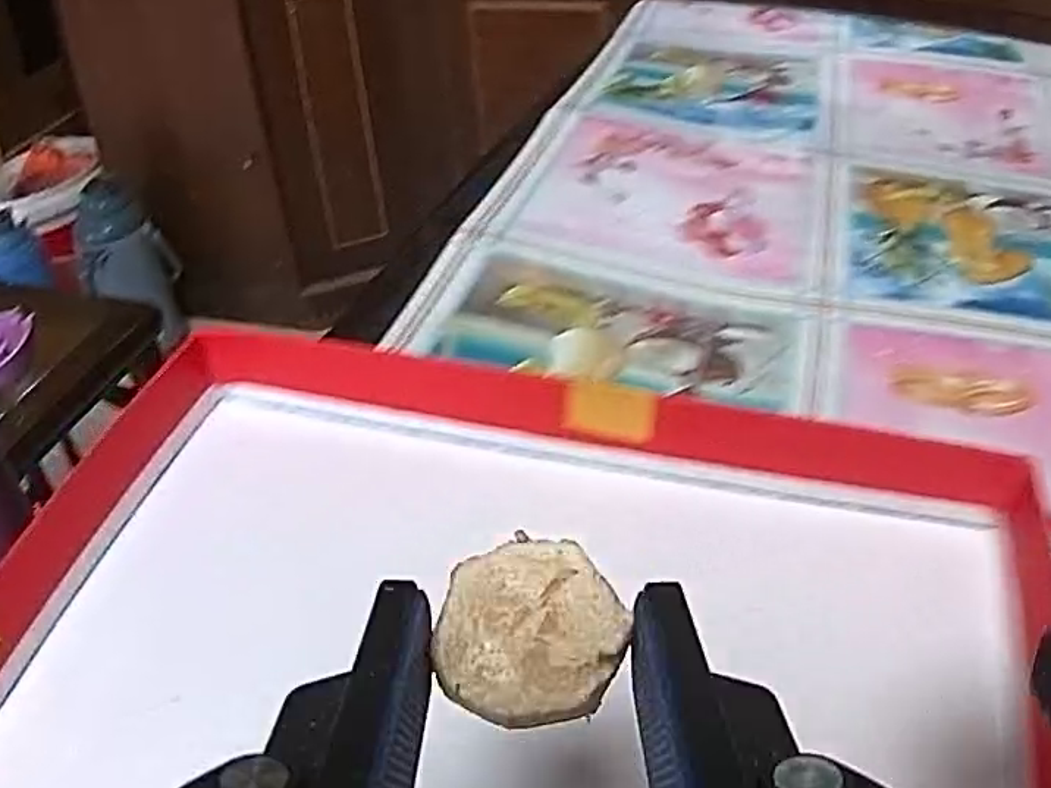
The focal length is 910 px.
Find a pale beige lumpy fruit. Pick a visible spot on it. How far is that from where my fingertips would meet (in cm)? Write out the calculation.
Where the fingertips would meet: at (529, 610), depth ≈ 13.1 cm
Pale beige lumpy fruit: at (536, 628), depth ≈ 10.8 cm
Ahead = object depth - fingertip depth = 10.8 - 13.1 = -2.3 cm
Right of the fingertips ≈ 0.1 cm
Down from the fingertips ≈ -0.4 cm
Distance = √(ahead² + right² + down²) = √((-2.3)² + 0.1² + (-0.4)²) = 2.3 cm
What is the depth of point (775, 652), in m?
0.207
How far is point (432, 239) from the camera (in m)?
0.379
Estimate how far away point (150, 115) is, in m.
1.431
